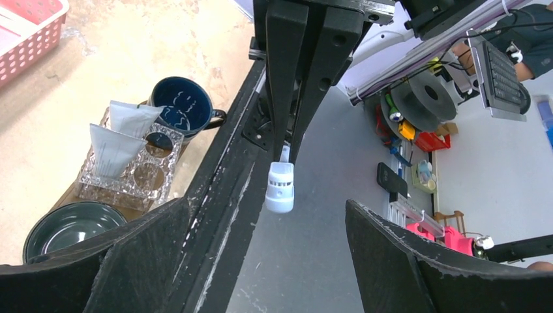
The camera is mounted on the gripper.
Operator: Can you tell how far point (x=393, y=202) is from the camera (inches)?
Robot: Depth: 32.3in.
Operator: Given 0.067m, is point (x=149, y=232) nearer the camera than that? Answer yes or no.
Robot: No
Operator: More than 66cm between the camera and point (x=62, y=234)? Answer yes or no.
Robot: No
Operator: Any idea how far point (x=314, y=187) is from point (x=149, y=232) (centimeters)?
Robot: Straight line: 57.9cm.
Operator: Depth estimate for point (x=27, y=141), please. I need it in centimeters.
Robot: Estimated at 37.2cm.
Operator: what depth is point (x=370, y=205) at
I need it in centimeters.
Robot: About 76.8cm from the camera.
